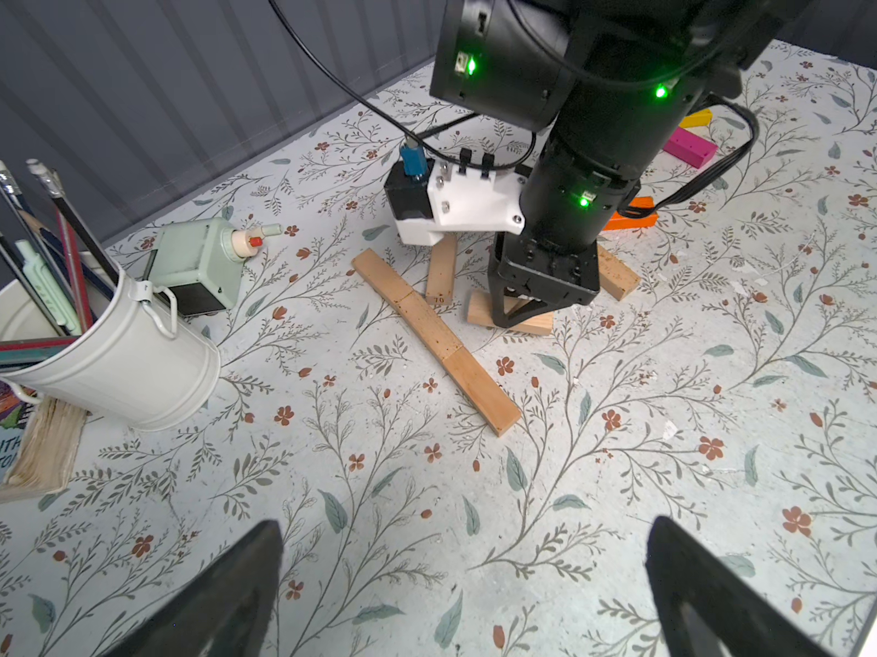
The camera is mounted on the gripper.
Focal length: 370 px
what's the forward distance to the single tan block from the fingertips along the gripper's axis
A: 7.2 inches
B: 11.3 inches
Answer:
B: 11.3 inches
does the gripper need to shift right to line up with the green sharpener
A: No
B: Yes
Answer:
A: No
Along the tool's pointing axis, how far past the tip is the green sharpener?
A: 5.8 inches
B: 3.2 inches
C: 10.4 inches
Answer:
C: 10.4 inches
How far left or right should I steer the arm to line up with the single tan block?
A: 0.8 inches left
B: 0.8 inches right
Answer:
A: 0.8 inches left
